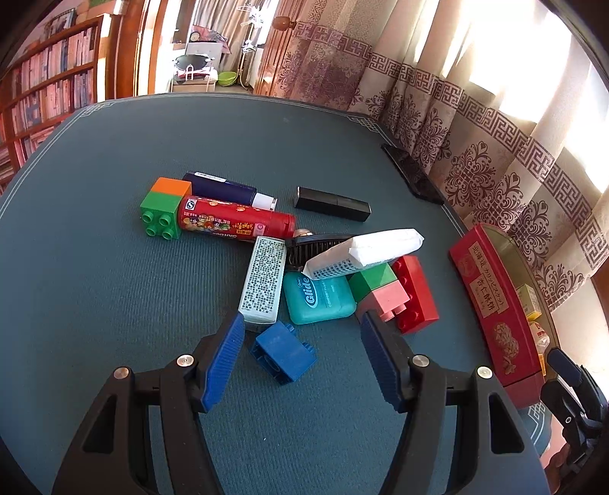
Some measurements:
Query: Do you think pixel (x=387, y=305) or pixel (x=217, y=198) is closer to the camera? Answer in a sentence.
Result: Pixel (x=387, y=305) is the nearer one.
Query: Depth ordering question: pixel (x=273, y=221) in front of pixel (x=400, y=245) relative to the camera?
Result: No.
Query: What depth does the camera see pixel (x=412, y=270) at? Tell me briefly.
Result: Around 0.184 m.
Query: Judge whether pixel (x=217, y=393) lies more than 0.055 m away from the camera.
Result: Yes.
Query: Find the distance between pixel (x=365, y=138) and the camera. Tell me briefly.
Result: Somewhere near 0.431 m.
